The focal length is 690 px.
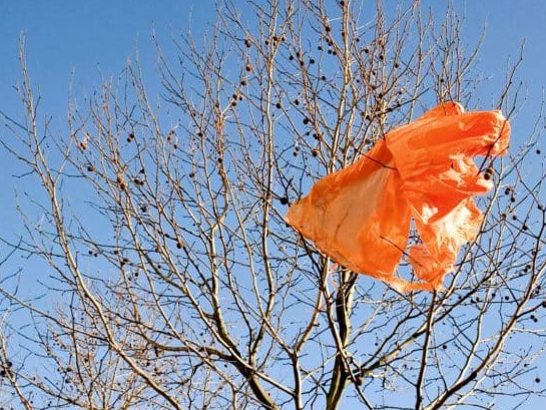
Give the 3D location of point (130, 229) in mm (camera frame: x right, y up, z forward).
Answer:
(-824, -139, 4050)

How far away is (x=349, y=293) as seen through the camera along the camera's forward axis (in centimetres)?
430

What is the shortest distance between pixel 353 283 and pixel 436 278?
1.30m

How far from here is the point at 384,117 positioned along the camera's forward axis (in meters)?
4.45

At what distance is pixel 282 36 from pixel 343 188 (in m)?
1.81

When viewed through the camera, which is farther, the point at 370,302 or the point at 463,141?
the point at 370,302

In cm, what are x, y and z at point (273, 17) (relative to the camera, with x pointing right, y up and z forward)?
(0, 127, 468)

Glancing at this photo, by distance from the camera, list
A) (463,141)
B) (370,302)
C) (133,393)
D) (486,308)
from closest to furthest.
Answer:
1. (463,141)
2. (486,308)
3. (370,302)
4. (133,393)

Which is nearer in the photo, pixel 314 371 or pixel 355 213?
pixel 355 213

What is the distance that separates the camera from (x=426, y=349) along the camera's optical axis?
2.59m

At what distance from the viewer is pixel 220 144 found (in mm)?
4437

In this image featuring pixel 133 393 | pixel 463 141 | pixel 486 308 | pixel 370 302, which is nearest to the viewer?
pixel 463 141

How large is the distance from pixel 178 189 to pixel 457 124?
6.45 feet

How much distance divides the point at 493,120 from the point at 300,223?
97cm

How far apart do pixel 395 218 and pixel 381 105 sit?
62.4 inches

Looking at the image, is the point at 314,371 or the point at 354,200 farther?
the point at 314,371

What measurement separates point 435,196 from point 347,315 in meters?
1.38

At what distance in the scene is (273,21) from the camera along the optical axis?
4.66m

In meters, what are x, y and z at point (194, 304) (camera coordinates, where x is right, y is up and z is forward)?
(-0.43, -0.54, 3.80)

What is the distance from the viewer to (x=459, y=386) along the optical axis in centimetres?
288

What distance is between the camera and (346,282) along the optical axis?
379 centimetres

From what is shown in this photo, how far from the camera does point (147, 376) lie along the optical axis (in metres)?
3.46

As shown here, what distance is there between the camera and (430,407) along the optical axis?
3.57 metres
